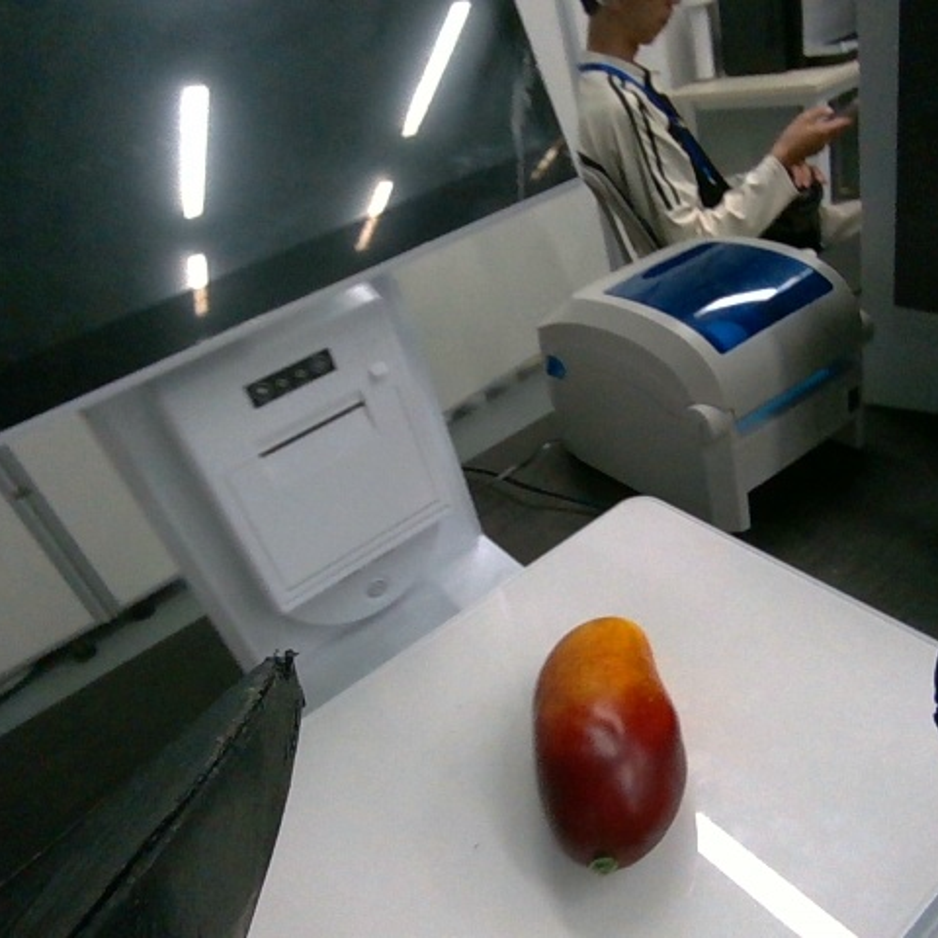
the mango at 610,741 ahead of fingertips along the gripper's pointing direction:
14 cm
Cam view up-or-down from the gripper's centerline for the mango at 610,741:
down
